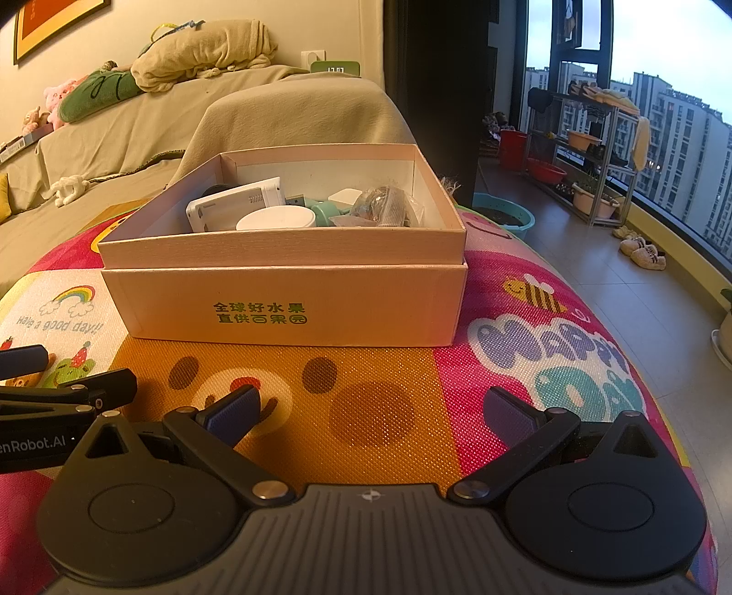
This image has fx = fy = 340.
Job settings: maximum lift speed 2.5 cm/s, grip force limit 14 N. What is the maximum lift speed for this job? 2.5 cm/s
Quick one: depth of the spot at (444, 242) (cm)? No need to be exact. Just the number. 14
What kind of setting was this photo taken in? It is a home interior with a covered sofa and a windowed balcony area overlooking tall buildings.
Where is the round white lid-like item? Inside the open cardboard box
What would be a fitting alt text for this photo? A robot gripper faces an open box of assorted items on a colourful cartoon-patterned cover.
